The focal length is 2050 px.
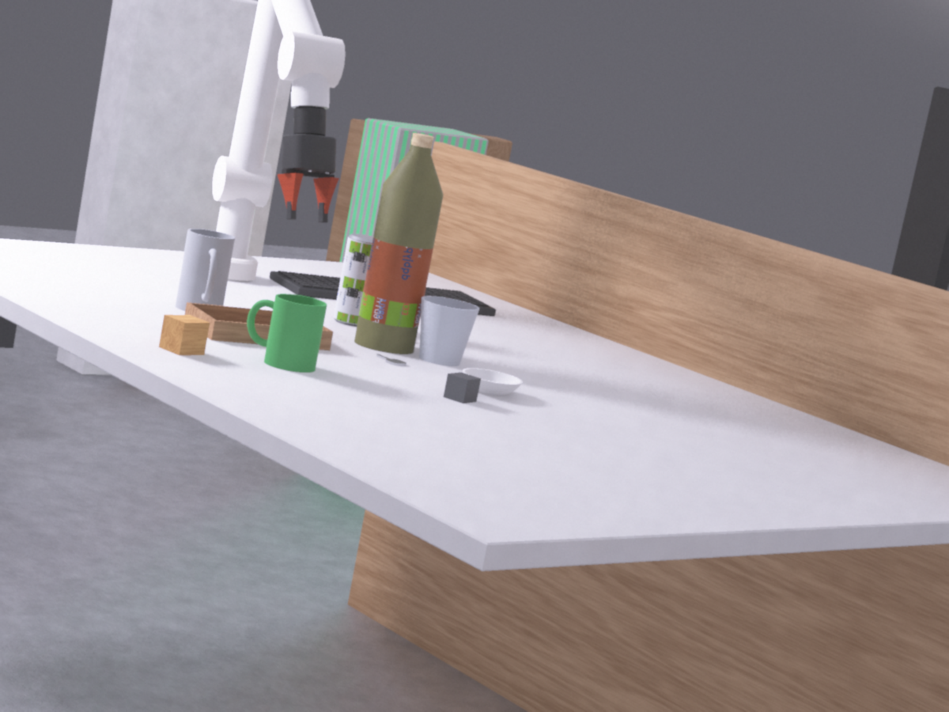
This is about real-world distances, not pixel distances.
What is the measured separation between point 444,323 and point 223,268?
332 millimetres

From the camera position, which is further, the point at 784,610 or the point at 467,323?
the point at 784,610

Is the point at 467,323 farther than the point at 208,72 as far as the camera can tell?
No

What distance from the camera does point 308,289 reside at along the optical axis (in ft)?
10.678

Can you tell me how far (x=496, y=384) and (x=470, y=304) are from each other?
236 mm

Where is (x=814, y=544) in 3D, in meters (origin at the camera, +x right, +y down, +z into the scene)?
(0.395, 0.219, 2.379)

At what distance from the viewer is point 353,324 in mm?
3076

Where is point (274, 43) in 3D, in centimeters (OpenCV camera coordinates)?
(-31.2, -48.9, 319.9)

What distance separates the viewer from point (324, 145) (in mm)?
2937

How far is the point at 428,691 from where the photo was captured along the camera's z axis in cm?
354.5

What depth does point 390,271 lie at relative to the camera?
114.34 inches

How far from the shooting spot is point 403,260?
2.900 meters

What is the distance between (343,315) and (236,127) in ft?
1.282

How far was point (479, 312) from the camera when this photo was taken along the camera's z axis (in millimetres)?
3403

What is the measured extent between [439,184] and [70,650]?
108.0cm

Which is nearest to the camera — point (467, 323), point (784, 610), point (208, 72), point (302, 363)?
point (302, 363)

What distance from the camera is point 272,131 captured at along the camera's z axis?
5.577 meters
